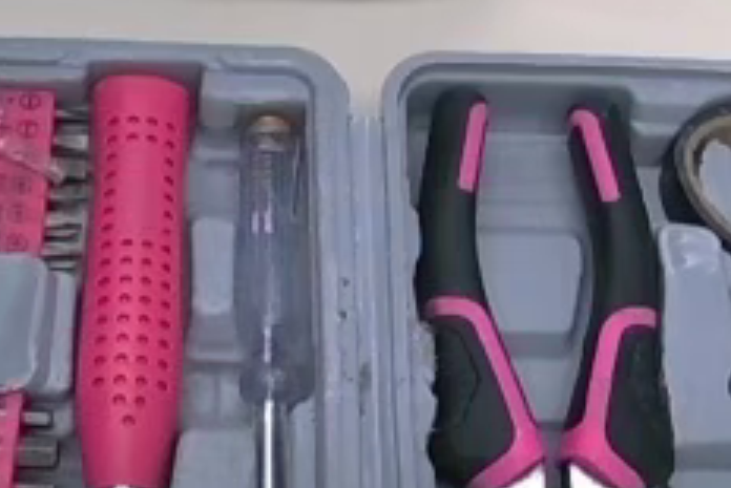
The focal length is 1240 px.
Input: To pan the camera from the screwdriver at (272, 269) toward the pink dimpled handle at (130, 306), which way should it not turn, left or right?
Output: Right.
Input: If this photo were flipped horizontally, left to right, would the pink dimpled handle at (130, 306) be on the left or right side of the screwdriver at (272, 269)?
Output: Right.
